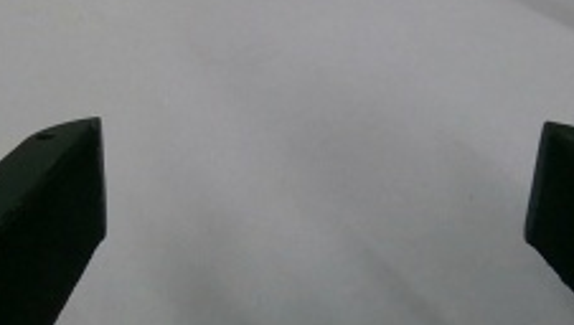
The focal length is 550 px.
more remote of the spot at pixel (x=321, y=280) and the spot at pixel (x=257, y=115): the spot at pixel (x=257, y=115)
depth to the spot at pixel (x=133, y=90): 17.1 centimetres
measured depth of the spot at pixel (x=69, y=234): 8.2 centimetres
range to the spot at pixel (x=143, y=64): 17.7 centimetres
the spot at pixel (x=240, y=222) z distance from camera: 14.3 centimetres
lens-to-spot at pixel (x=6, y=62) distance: 18.2 centimetres
